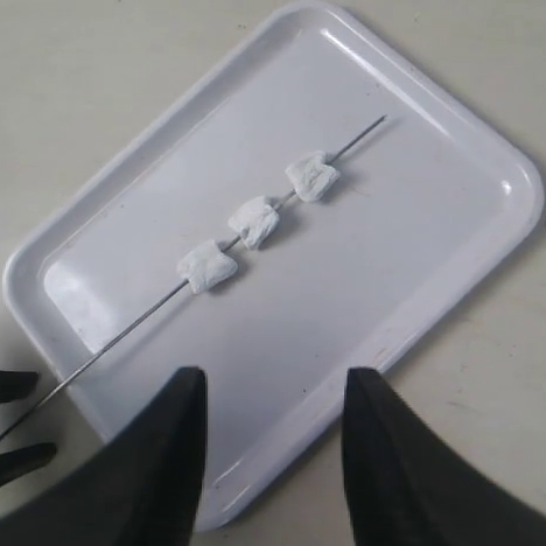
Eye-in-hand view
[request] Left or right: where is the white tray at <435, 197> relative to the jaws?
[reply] right
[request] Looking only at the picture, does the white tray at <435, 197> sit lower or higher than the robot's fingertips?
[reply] higher
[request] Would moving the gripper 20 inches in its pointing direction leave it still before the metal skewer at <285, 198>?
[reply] no
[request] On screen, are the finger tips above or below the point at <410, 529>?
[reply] above
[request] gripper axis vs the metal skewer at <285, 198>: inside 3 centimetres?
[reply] yes
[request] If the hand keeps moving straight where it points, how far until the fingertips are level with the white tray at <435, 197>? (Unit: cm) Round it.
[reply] 20
